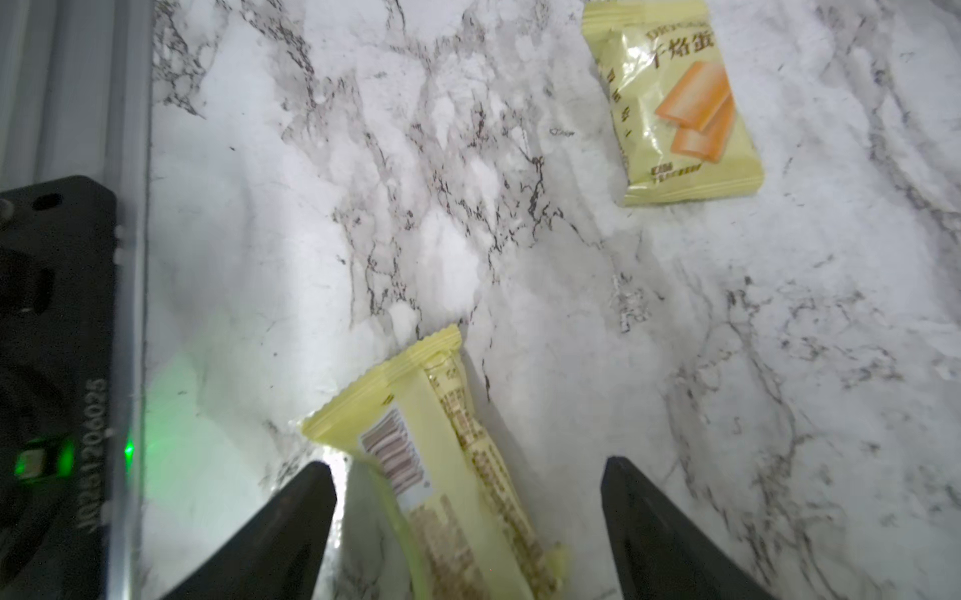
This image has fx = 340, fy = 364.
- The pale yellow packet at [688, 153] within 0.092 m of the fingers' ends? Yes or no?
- No.
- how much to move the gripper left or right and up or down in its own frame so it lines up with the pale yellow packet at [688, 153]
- Right 0.080 m; up 0.075 m.
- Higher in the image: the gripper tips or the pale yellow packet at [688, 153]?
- The pale yellow packet at [688, 153].
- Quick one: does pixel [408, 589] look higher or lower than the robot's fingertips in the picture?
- Lower.
